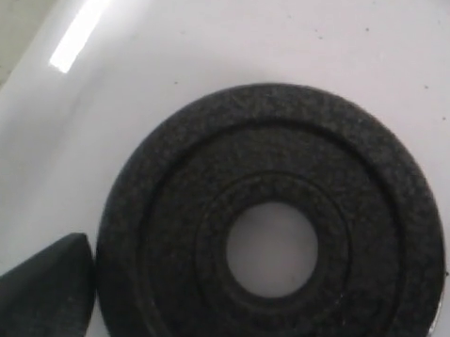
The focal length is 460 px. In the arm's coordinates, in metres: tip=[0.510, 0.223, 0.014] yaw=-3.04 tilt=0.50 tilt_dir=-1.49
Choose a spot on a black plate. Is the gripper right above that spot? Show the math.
Black plate: pixel (278, 312)
Going straight down, the gripper lands at: (290, 259)
Offset right in the image ≈ -0.003 m
Offset up in the image ≈ -0.012 m
Image right, in the arm's axes = (cos(yaw), sin(yaw)) = (cos(-3.04), sin(-3.04)) = (-0.995, -0.101)
Image up, in the arm's axes = (-sin(yaw), cos(yaw)) = (0.101, -0.995)
Move = offset right × image right + offset up × image up = -0.003 × (-0.995, -0.101) + (-0.012) × (0.101, -0.995) = (0.002, 0.012) m
New position = tip + move = (0.510, 0.223) + (0.002, 0.012) = (0.512, 0.235) m
Distance to move = √(0.002² + 0.012²) = 0.012 m
Lined up (within 0.02 m)? 0.012 < 0.02, so yes
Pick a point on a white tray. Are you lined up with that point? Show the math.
White tray: pixel (278, 19)
Going straight down, the gripper lands at: (290, 259)
Offset right in the image ≈ -0.005 m
Offset up in the image ≈ 0.074 m
Image right, in the arm's axes = (cos(yaw), sin(yaw)) = (cos(-3.04), sin(-3.04)) = (-0.995, -0.101)
Image up, in the arm's axes = (-sin(yaw), cos(yaw)) = (0.101, -0.995)
Move = offset right × image right + offset up × image up = -0.005 × (-0.995, -0.101) + 0.074 × (0.101, -0.995) = (0.012, -0.073) m
New position = tip + move = (0.510, 0.223) + (0.012, -0.073) = (0.522, 0.150) m
Distance to move = √(0.012² + (-0.073)²) = 0.074 m
Lined up (within 0.02 m)? 0.074 ≥ 0.02, so no
